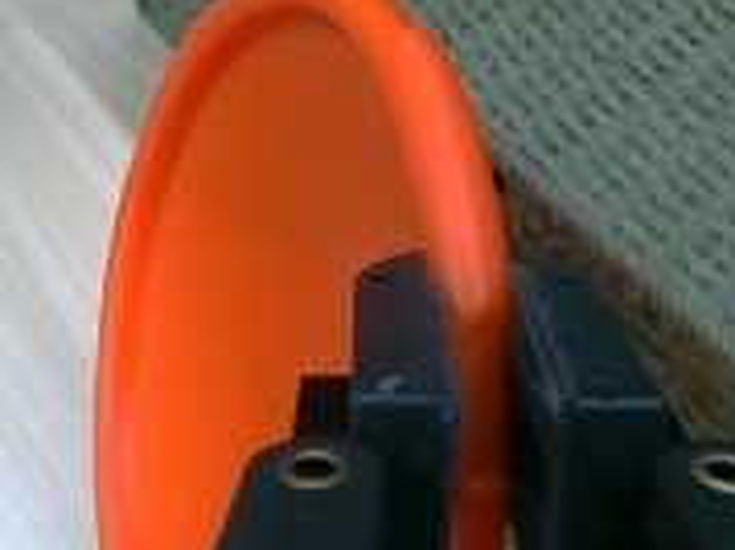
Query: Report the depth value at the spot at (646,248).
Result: 0.333 m
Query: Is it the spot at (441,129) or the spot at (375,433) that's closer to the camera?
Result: the spot at (375,433)
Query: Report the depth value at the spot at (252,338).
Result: 0.210 m
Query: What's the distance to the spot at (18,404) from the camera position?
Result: 0.339 m
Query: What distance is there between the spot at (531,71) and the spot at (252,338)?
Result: 0.217 m
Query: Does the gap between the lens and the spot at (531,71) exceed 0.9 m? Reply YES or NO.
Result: NO
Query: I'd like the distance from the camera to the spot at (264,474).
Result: 0.069 m
